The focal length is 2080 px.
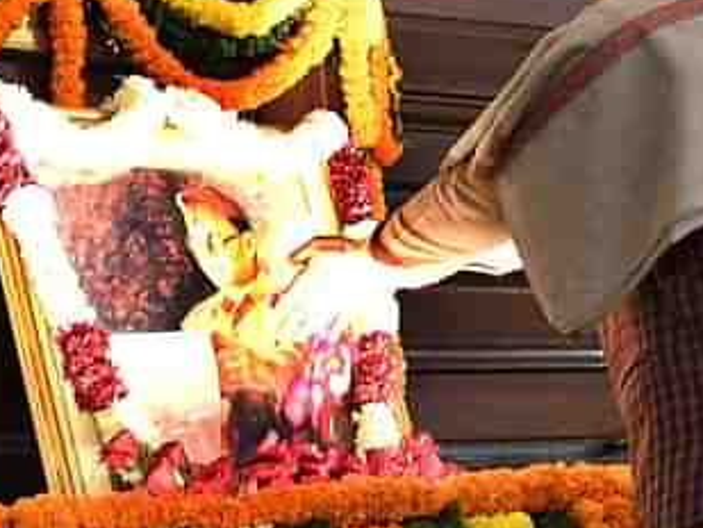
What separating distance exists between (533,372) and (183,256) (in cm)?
107

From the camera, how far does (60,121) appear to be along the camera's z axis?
3.22 meters

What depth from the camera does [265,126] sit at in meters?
3.63

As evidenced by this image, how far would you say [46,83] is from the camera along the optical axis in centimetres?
343

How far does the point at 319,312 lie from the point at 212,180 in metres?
0.28

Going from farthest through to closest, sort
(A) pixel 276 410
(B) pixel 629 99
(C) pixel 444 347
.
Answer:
(C) pixel 444 347 → (A) pixel 276 410 → (B) pixel 629 99

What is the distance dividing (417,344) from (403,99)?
487mm

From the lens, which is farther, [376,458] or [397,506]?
[376,458]

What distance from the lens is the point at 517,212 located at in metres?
2.54

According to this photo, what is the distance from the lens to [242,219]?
3.39 m

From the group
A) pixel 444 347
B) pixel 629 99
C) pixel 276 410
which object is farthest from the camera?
pixel 444 347

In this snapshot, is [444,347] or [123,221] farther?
[444,347]

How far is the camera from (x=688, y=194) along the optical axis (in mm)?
2352

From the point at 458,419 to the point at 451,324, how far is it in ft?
0.62

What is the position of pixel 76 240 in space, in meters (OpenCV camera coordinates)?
(-0.42, -0.04, 3.20)

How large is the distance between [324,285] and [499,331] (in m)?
0.82

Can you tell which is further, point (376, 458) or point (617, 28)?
point (376, 458)

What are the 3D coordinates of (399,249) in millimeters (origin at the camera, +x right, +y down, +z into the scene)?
(68, -21, 2939)

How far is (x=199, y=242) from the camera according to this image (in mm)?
3322

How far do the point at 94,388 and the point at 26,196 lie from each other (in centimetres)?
32

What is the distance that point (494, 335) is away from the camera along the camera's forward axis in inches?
162

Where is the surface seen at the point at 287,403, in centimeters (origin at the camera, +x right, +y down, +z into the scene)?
(-10, 22, 326)

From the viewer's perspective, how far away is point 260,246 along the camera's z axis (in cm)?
338
